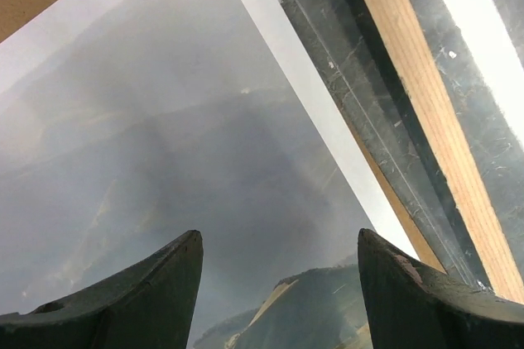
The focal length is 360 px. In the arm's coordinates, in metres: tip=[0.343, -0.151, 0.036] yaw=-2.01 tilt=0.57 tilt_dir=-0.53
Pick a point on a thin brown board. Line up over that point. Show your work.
Thin brown board: at (420, 77)
Spot straight below the gripper: (275, 217)
Error right in the picture ≈ 0.061 m
Error up in the picture ≈ 0.064 m
Picture right, in the arm's axes = (cos(yaw), sin(yaw)) = (cos(-2.01), sin(-2.01)) = (-0.425, -0.905)
Picture up, in the arm's axes = (-sin(yaw), cos(yaw)) = (0.905, -0.425)
Move = error right × picture right + error up × picture up = 0.061 × (-0.425, -0.905) + 0.064 × (0.905, -0.425) = (0.032, -0.082) m
Goal = tip + move = (0.343, -0.151) + (0.032, -0.082) = (0.375, -0.233) m
Length of the move = √(0.032² + (-0.082)²) = 0.088 m
Lined up before the move (within 0.02 m)? 0.088 ≥ 0.02, so no
